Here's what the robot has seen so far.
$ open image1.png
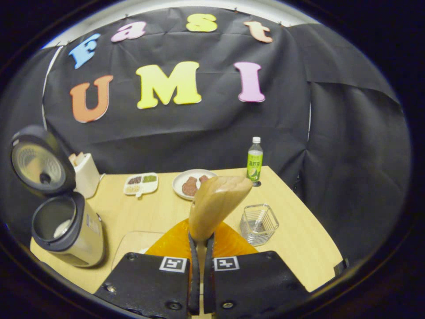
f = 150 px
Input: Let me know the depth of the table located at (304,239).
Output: 29 centimeters
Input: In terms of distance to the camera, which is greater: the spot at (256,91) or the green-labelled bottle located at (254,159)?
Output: the spot at (256,91)
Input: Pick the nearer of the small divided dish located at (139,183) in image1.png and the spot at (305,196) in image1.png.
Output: the small divided dish located at (139,183) in image1.png
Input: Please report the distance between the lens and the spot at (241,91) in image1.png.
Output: 72 centimeters
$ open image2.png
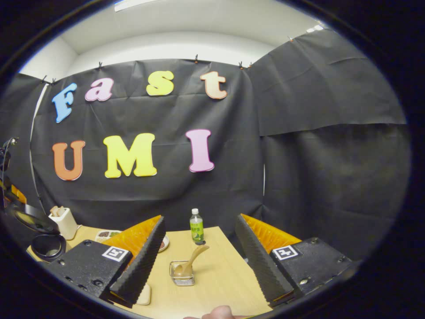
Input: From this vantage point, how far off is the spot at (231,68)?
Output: 106 centimeters
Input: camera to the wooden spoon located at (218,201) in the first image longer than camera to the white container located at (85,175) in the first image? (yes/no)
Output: no
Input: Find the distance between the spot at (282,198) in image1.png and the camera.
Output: 49 centimeters
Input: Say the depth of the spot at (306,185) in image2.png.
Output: 69 centimeters
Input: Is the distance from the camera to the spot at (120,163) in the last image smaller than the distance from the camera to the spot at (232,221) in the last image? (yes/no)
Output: yes
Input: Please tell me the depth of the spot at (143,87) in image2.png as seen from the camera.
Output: 80 centimeters
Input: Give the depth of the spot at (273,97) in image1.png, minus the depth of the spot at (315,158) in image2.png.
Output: 12 centimeters
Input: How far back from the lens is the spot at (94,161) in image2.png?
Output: 68 centimeters
